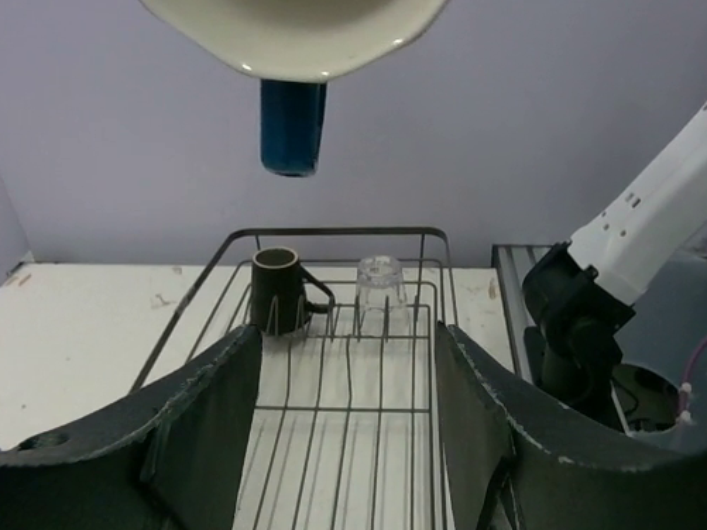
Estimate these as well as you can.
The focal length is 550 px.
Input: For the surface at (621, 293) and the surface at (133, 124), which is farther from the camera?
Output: surface at (133, 124)
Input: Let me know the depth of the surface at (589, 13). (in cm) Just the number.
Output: 62.3
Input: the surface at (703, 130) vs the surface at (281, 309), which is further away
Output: surface at (281, 309)
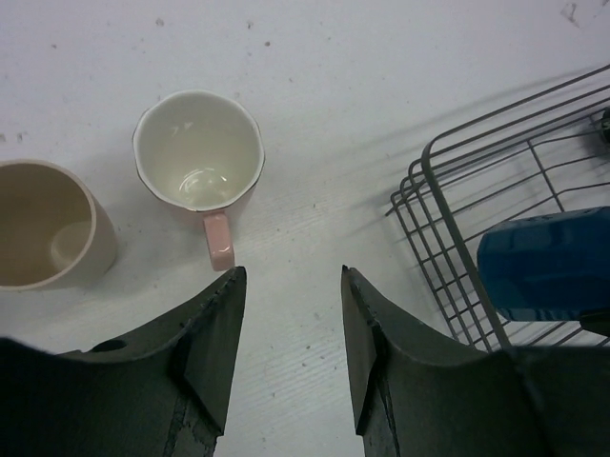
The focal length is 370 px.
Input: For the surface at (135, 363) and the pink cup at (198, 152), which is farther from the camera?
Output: pink cup at (198, 152)
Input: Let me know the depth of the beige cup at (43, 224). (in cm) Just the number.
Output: 28.7
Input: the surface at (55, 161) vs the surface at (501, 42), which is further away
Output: surface at (501, 42)
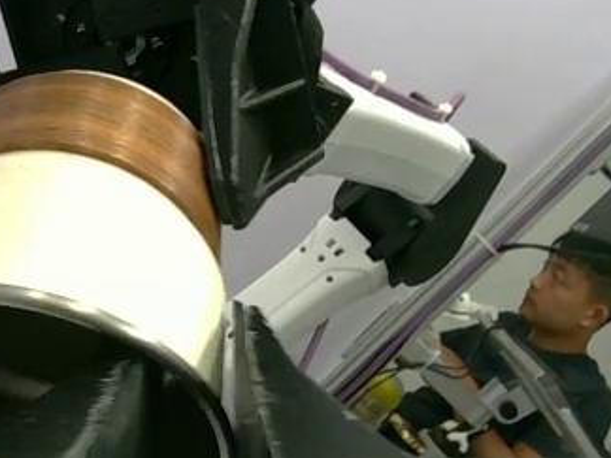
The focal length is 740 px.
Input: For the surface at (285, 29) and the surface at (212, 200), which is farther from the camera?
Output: surface at (285, 29)
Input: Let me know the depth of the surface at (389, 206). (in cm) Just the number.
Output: 57.3
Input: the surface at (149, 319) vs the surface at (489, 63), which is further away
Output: surface at (489, 63)
